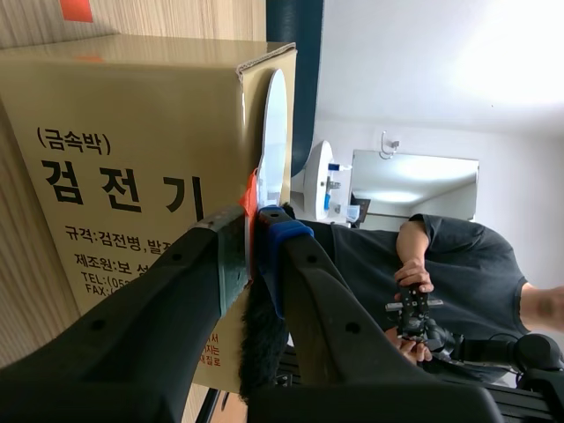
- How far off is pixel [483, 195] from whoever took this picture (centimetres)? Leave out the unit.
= 242.3
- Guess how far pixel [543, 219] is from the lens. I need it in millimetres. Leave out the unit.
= 2339
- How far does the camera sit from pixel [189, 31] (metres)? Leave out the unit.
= 0.285
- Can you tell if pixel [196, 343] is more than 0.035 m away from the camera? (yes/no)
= Yes
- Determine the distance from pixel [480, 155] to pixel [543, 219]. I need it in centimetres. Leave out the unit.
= 60.3
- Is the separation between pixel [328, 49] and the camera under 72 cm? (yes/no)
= No
